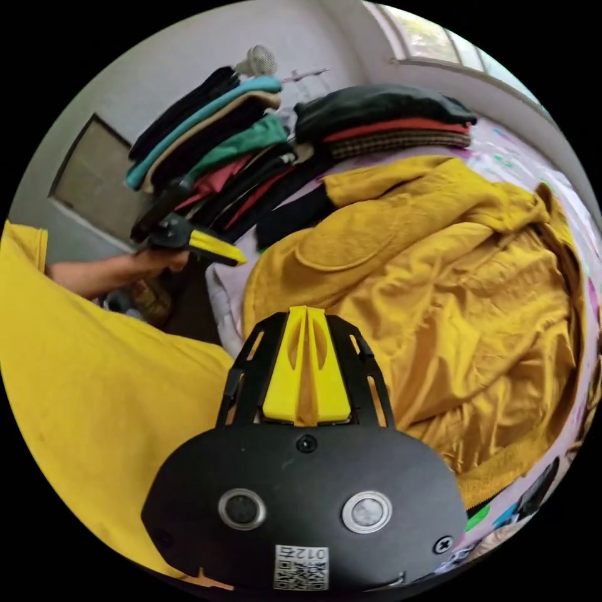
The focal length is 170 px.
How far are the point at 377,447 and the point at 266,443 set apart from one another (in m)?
0.034

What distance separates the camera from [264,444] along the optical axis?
4.2 centimetres

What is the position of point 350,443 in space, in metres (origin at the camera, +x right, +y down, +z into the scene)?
(0.016, 0.042, 0.043)

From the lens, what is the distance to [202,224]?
423 millimetres

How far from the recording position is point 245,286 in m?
0.358

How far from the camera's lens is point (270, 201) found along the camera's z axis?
0.443m

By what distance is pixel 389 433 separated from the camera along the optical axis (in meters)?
0.044

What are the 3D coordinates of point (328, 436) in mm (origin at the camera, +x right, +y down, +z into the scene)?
(9, 40, 45)

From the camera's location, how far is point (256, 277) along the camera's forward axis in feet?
1.076

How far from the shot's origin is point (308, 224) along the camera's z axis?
363mm

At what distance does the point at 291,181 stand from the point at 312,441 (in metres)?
0.568

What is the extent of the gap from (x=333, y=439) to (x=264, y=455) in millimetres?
21

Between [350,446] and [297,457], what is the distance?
16 mm

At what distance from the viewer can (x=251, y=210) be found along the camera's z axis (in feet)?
1.479

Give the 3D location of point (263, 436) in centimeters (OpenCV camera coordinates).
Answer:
(-1.2, 4.0, 4.5)

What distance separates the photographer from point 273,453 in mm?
40
